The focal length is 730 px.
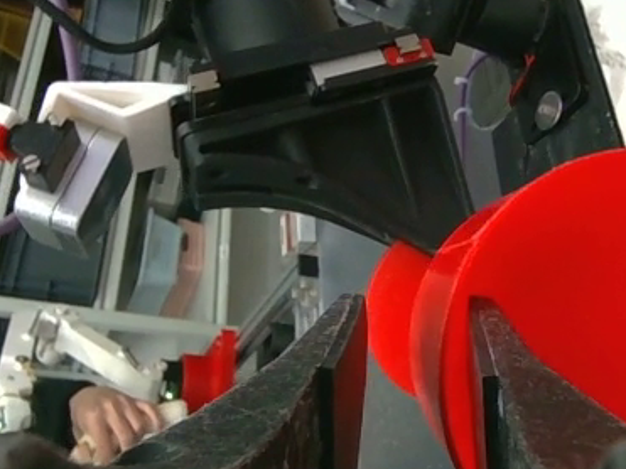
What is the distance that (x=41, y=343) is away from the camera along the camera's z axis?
116.7 cm

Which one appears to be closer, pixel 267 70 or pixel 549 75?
pixel 267 70

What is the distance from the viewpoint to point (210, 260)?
2.393 m

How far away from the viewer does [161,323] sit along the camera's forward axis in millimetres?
2172

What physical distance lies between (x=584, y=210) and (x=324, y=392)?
78 mm

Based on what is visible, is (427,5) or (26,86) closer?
(427,5)

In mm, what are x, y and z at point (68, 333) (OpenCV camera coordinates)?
(-346, 142, 1142)

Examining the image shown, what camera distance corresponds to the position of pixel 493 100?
1.996ft

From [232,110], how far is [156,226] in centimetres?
215.9

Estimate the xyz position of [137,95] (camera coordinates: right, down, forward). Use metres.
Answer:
(-0.061, -0.050, 0.275)

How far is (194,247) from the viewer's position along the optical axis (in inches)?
94.39

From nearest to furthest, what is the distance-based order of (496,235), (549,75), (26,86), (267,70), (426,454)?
(496,235) < (267,70) < (549,75) < (426,454) < (26,86)

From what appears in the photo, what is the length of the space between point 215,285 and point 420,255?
2083mm

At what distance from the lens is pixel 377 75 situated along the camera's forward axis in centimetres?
27.2

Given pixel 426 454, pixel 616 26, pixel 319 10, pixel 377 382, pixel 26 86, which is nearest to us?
pixel 319 10

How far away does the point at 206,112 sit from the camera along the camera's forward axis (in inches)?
10.49

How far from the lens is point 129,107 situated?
27.4 cm

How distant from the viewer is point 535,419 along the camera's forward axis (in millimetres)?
81

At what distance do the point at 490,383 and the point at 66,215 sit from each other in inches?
8.12

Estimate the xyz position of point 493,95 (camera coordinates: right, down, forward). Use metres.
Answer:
(0.155, -0.119, 0.609)

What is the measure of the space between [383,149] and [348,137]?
15mm

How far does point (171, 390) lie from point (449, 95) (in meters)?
0.678

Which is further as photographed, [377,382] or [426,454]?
[377,382]
